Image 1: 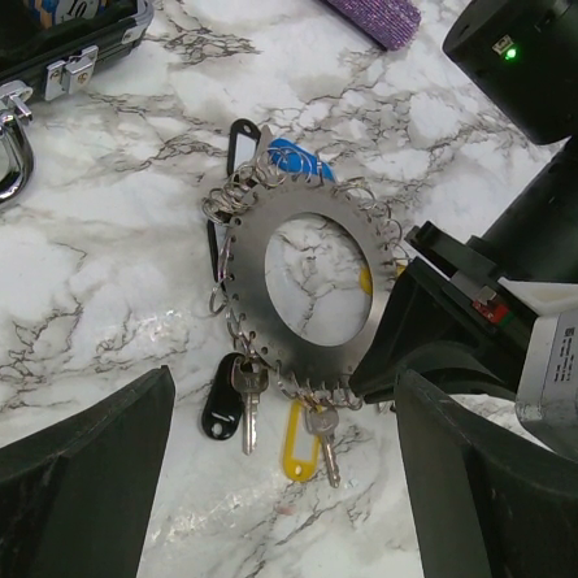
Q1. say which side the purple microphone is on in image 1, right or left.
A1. right

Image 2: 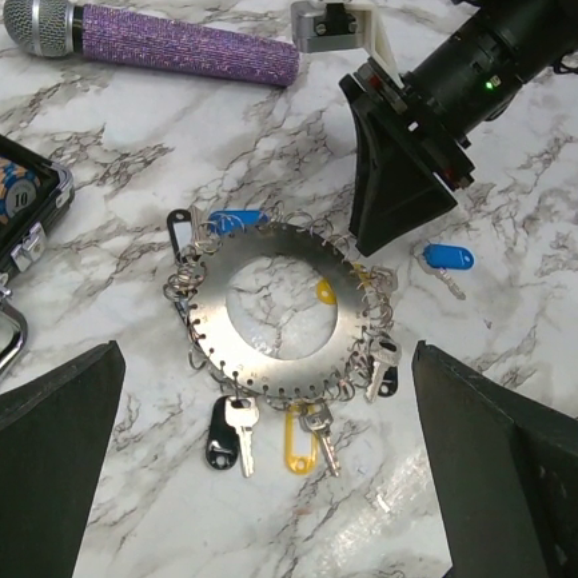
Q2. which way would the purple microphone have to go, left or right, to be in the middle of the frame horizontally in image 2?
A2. right

